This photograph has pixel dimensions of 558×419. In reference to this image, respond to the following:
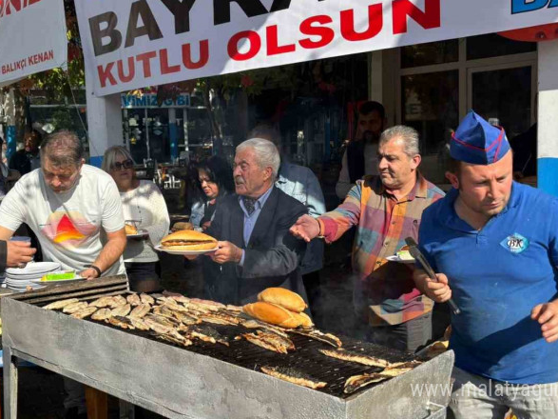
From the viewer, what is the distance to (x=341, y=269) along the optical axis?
28.3ft

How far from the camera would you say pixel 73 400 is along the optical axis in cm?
431

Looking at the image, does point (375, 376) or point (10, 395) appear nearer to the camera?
point (375, 376)

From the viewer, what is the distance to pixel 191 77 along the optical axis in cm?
459

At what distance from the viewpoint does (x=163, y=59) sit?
4761 millimetres

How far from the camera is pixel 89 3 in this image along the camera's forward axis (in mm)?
5255

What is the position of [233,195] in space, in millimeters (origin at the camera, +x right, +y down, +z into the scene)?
(-321, -97, 4395)

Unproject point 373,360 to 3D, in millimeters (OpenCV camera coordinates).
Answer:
(370, 595, 2505)

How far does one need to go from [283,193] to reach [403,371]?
2131 mm

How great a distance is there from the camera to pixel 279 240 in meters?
4.04

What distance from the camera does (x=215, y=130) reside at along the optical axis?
1189cm

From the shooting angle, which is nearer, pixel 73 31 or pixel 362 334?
pixel 362 334

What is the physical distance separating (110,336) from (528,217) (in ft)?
5.94

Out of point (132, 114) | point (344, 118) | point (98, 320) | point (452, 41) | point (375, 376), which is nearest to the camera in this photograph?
point (375, 376)

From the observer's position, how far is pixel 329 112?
9938 millimetres

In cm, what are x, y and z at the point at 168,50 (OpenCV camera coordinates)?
(-83, -120, 472)

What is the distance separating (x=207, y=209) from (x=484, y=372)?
10.1 feet

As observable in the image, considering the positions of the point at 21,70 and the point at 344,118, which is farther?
the point at 344,118

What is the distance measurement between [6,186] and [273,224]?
3096 mm

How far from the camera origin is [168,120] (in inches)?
1102

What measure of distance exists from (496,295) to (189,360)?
1281mm

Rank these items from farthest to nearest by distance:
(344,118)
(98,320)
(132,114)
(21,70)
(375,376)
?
(132,114) → (344,118) → (21,70) → (98,320) → (375,376)

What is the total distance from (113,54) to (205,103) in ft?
19.6
